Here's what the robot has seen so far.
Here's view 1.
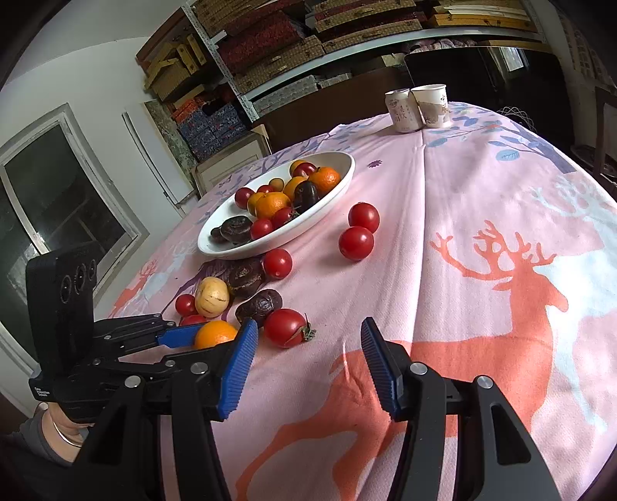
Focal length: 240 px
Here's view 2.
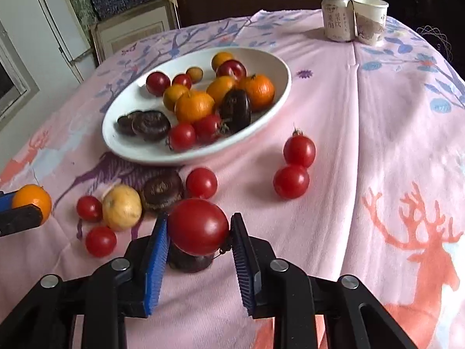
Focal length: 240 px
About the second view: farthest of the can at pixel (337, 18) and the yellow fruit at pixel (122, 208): can
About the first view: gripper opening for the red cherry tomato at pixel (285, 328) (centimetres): 3.2
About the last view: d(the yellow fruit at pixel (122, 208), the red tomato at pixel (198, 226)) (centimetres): 12.0
